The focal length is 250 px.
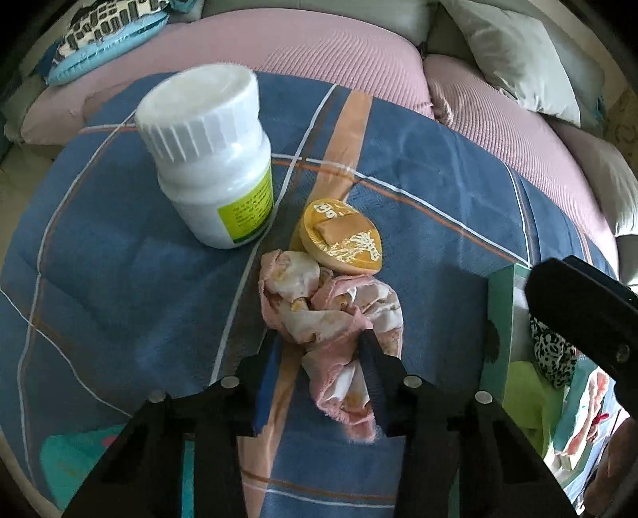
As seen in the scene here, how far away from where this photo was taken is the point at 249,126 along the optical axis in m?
0.077

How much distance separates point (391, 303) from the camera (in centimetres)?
12.4

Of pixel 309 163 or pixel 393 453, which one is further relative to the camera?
pixel 309 163

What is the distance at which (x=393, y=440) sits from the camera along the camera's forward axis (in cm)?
11.8

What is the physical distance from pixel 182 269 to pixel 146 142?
3.42 inches

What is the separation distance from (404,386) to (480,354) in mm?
111

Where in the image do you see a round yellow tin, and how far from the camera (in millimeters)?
(343, 239), 123 millimeters

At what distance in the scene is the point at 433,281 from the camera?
0.152 meters

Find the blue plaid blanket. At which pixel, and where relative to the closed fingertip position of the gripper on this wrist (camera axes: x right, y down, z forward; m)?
(439, 223), offset (0.092, -0.073, 0.035)

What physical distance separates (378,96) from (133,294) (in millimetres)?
338

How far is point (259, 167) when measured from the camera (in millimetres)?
100

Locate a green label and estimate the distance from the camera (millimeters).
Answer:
[247,210], 114 millimeters

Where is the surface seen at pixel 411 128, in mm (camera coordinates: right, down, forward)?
(94, -146, 201)

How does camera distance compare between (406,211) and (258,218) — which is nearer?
(258,218)

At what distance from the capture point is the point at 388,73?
0.271 m

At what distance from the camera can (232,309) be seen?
0.132 meters

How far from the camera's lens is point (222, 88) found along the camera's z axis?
6.3 cm

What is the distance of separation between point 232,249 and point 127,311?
82 mm

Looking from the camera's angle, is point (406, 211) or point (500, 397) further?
point (406, 211)

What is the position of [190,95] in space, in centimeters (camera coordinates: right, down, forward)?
(-4.6, -6.5, 6.2)
